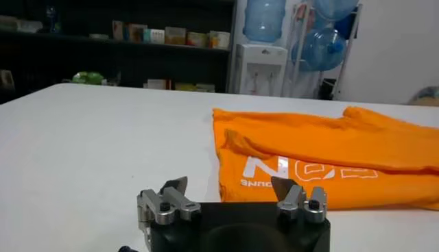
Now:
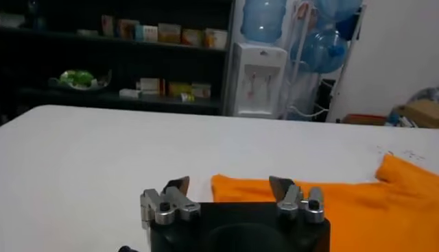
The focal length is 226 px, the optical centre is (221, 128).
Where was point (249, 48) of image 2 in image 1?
[251, 47]
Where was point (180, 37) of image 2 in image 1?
[186, 39]
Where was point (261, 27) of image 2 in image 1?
[263, 27]
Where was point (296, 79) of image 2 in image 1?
[298, 78]
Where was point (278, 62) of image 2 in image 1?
[279, 60]
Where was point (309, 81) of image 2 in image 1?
[311, 82]
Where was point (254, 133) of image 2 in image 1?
[254, 105]
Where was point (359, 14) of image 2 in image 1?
[355, 13]
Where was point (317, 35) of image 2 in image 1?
[316, 34]
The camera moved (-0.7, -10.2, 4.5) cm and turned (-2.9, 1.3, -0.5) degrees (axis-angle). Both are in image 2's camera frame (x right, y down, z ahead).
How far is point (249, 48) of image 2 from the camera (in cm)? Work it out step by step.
In image 1: (251, 47)
Lens distortion: small
Corrected for the turn = (251, 47) rotated by (2.9, -1.3, 0.5) degrees = (247, 34)
Shift in y = 34 − 48 = -14 px
Pixels from centre = 34 − 128 = -94 px
Depth = (focal length × move down − pixels from centre × move ahead) / shift = (226 × (-10.2) − (-94) × 4.5) / (-14) = (-2305.2 − (-423)) / (-14) = -1882.2 / (-14) = 134.4 cm
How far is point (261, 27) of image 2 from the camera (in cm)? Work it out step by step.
In image 1: (263, 27)
Lens distortion: small
Corrected for the turn = (263, 27) rotated by (2.9, -1.3, 0.5) degrees = (260, 14)
Shift in y = 14 − 27 = -13 px
Pixels from centre = 14 − 128 = -114 px
Depth = (focal length × move down − pixels from centre × move ahead) / shift = (226 × (-10.2) − (-114) × 4.5) / (-13) = (-2305.2 − (-513)) / (-13) = -1792.2 / (-13) = 137.9 cm
